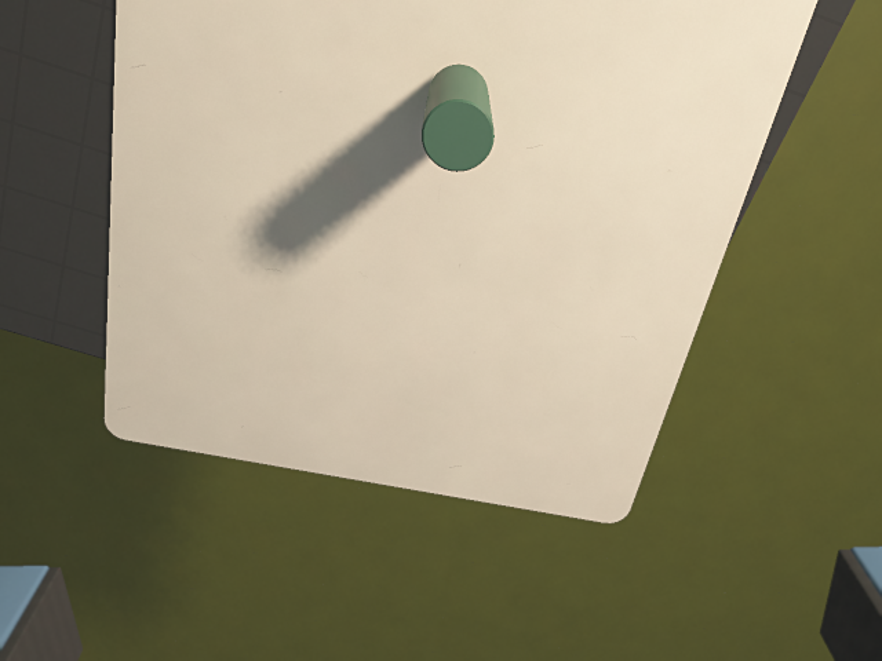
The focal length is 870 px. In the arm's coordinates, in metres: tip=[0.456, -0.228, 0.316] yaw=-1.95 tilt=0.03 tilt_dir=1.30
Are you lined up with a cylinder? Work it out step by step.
Cylinder: at (458, 119)
Where the gripper would land: (457, 117)
Error right in the picture ≈ 0.000 m
Error up in the picture ≈ 0.000 m
Picture right, in the arm's axes = (cos(yaw), sin(yaw)) = (cos(-1.95), sin(-1.95)) = (-0.370, -0.929)
Picture up, in the arm's axes = (-sin(yaw), cos(yaw)) = (0.929, -0.370)
Move = error right · picture right + error up · picture up = 0.000 · (-0.370, -0.929) + 0.000 · (0.929, -0.370) = (0.000, 0.000) m
Goal = tip + move = (0.456, -0.228) + (0.000, 0.000) = (0.456, -0.228) m
Distance to move = √(0.000² + 0.000²) = 0.000 m
Lined up (within 0.02 m)? 0.000 < 0.02, so yes
